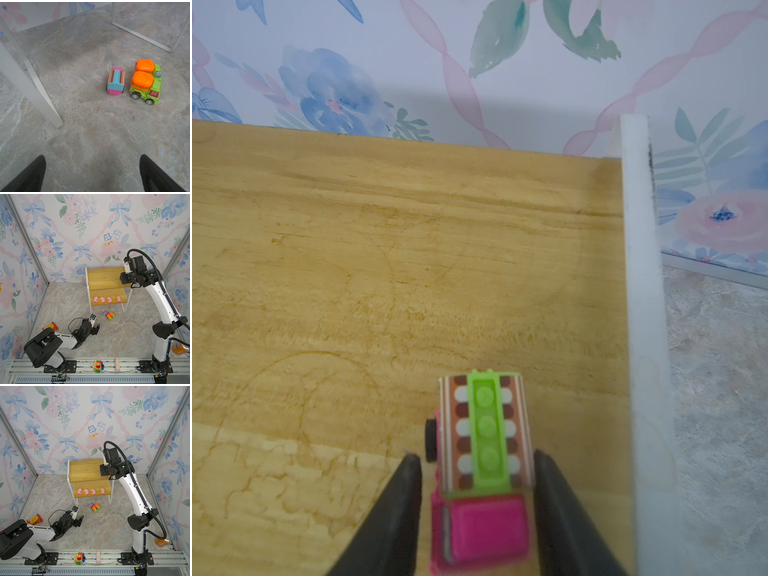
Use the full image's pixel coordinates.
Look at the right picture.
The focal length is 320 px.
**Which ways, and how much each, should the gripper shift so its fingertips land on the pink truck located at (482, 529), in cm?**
right 0.2, down 0.2, back 1.4

